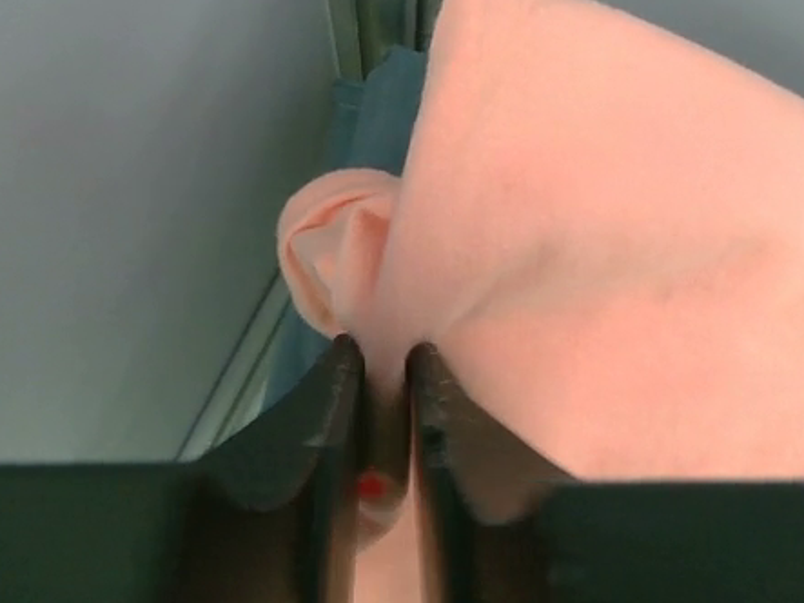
sideways move needed to align with the pink fabric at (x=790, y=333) in cm? Answer in JSON. Positive means right. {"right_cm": 10.6}
How far should I advance the hand so its fingertips are level with the pink fabric in cm? Answer in JSON. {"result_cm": 2.7}
